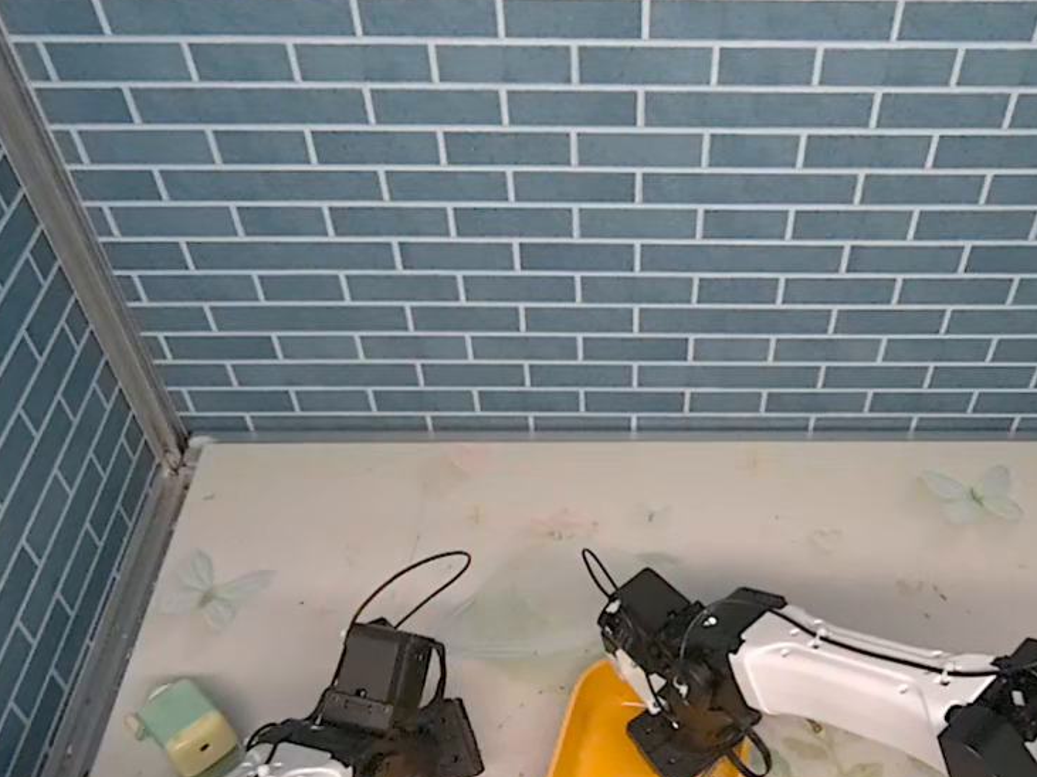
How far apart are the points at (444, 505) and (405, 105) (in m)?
0.420
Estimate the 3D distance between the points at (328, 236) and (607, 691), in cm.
54.2
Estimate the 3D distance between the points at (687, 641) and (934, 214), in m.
0.574
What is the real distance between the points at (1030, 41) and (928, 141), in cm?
11.7
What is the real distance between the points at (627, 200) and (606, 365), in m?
0.213
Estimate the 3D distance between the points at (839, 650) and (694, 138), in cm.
55.6
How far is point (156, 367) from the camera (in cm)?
118.1
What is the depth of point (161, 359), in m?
1.184
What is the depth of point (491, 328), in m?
1.151
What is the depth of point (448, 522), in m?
1.162
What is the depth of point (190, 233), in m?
1.057
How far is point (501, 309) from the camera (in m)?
1.134
